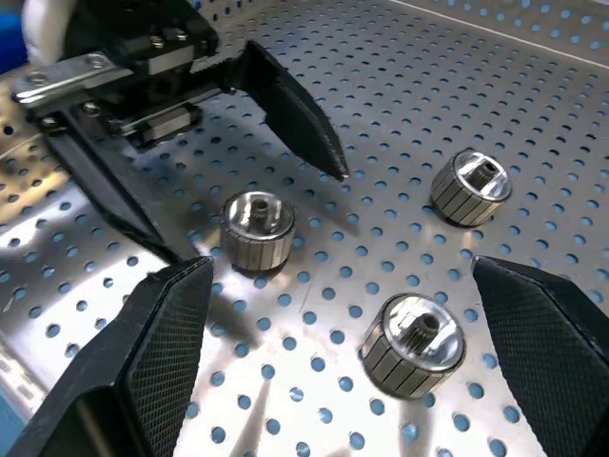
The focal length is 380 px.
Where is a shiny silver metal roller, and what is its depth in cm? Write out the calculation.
Location: (472, 185)
Opposite edges: (442, 216), (496, 162)
Span in pixels = sqrt((496 - 442)^2 + (216 - 162)^2) = 76 px
Real span: about 3.9 cm
Depth = focal length * real span / span in pixels = 380 * 3.9 / 76 = 19.5 cm
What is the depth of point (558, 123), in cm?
25.3
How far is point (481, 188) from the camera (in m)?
0.191
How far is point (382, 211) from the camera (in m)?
0.210
